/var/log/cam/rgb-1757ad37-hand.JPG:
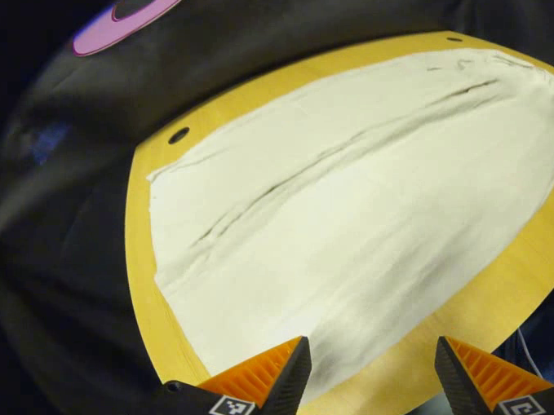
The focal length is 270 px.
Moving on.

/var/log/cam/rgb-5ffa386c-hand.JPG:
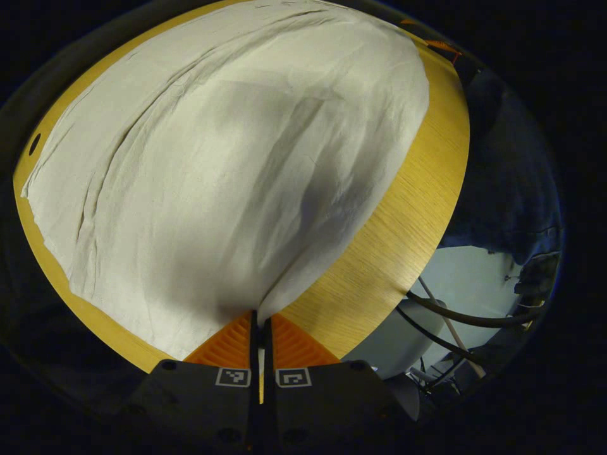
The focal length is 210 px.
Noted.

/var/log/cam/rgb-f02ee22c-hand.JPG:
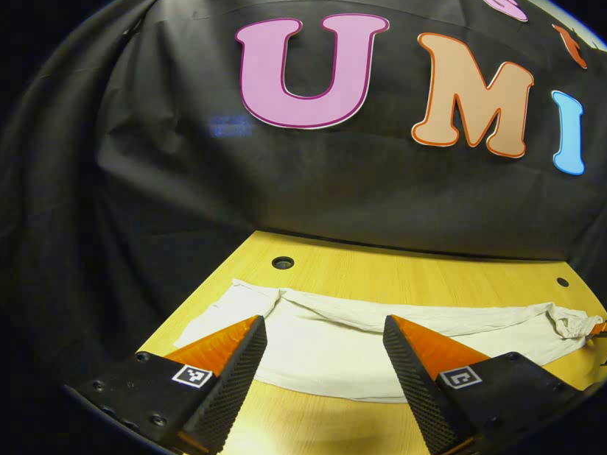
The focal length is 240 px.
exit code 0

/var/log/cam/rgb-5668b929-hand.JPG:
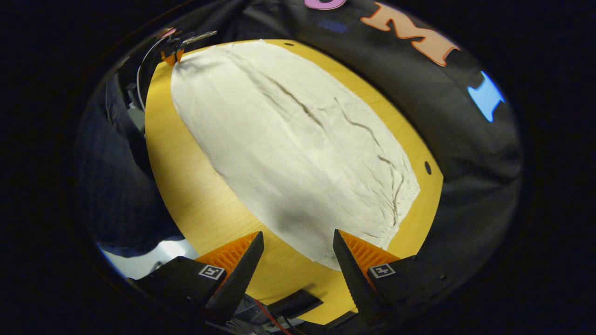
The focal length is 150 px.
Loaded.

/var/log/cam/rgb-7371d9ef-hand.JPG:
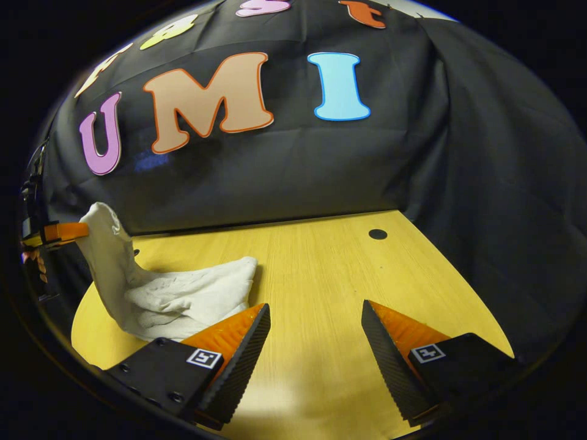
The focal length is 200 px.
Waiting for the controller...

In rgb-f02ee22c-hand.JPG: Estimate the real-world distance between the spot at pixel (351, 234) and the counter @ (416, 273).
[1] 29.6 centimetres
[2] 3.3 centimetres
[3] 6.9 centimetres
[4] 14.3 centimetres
4
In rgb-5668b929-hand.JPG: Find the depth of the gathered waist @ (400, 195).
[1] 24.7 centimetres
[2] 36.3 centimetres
1
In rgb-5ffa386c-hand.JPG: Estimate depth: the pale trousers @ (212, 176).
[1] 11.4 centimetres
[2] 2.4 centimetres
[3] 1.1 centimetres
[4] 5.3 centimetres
1
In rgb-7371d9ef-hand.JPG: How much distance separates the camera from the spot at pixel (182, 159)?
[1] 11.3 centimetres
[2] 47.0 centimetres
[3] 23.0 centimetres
2
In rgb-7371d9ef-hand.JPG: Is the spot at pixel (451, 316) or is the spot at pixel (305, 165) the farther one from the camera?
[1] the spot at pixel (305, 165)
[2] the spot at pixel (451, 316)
1
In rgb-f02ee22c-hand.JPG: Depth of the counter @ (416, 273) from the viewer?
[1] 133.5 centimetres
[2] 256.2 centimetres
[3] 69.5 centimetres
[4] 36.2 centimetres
4
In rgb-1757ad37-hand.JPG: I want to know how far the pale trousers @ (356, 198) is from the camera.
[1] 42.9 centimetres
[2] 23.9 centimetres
2
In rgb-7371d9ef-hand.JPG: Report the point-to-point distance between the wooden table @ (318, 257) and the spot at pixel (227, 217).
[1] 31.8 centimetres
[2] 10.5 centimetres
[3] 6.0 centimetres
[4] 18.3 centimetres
1
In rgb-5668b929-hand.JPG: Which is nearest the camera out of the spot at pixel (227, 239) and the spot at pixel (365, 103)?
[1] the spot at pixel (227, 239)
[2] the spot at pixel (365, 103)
1
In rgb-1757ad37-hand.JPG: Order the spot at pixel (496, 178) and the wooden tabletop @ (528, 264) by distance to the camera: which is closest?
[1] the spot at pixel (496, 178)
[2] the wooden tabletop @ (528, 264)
2
